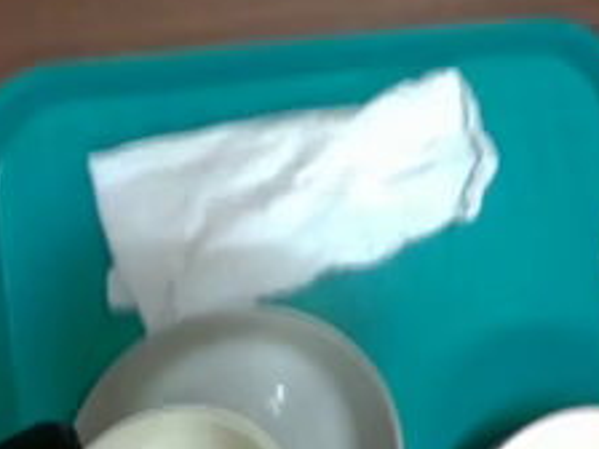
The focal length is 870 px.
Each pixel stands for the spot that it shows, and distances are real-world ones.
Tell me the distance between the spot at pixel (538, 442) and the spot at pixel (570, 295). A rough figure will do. 82mm or so.
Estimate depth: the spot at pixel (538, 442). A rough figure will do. I'd say 345mm.
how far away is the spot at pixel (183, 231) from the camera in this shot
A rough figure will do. About 379mm.
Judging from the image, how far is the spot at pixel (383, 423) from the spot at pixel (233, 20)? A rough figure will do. About 189mm.
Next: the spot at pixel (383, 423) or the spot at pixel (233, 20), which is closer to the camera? The closer one is the spot at pixel (383, 423).
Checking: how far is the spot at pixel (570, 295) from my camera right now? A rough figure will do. 398mm or so.
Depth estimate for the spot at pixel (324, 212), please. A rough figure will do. The depth is 379mm.
